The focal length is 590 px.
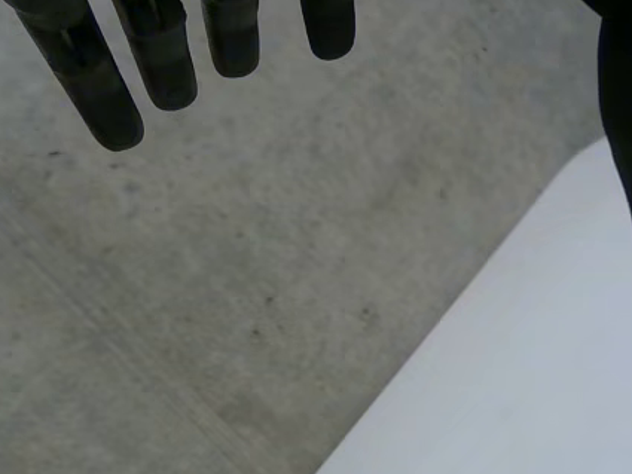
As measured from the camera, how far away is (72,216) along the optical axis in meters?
0.596

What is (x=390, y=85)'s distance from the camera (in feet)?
2.581

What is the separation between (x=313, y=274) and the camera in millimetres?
675

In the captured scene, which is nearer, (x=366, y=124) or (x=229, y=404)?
(x=229, y=404)

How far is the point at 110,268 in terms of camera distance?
1.956 feet

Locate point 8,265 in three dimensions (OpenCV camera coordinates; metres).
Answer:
(-0.290, 0.027, 0.563)

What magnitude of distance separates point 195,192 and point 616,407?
18.41 inches

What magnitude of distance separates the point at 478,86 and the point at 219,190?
0.421 meters

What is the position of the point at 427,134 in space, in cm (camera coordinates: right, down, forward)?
(15.0, -13.7, 78.9)

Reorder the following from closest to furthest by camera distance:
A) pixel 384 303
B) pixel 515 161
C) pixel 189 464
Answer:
1. pixel 189 464
2. pixel 384 303
3. pixel 515 161

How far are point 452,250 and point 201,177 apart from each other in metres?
0.330

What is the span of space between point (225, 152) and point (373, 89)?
227 mm

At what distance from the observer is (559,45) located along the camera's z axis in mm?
934

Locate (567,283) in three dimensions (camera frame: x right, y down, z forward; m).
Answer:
(0.233, 0.043, 0.528)

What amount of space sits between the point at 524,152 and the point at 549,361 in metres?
0.482

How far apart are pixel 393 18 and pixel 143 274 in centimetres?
49.0

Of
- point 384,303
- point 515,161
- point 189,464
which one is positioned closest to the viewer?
point 189,464

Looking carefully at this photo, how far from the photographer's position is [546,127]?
87.7cm

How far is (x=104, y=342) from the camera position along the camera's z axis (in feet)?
1.886

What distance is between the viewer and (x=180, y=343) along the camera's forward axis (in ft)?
1.971

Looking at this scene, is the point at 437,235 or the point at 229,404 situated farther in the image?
the point at 437,235

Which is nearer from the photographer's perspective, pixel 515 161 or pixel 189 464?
pixel 189 464

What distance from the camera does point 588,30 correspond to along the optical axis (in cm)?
97.2
